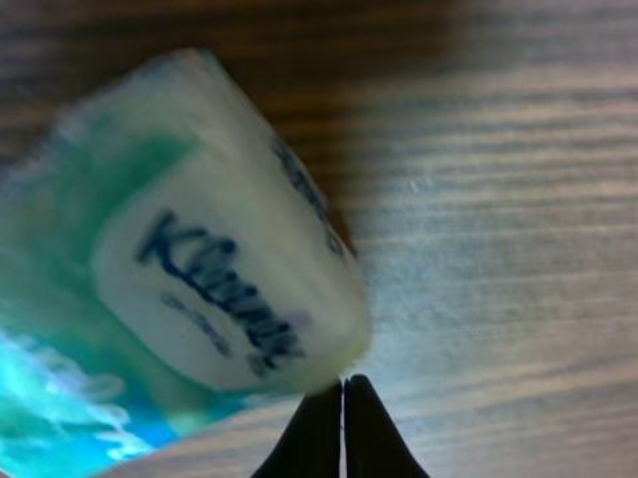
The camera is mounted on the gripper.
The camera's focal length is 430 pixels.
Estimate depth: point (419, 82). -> Roughly 2.7 in.
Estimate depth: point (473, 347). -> Roughly 4.3 in.
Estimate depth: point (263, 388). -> Roughly 2.5 in.
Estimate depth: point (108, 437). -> Roughly 2.7 in.
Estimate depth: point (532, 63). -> Roughly 2.6 in.
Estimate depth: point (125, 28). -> Roughly 2.5 in.
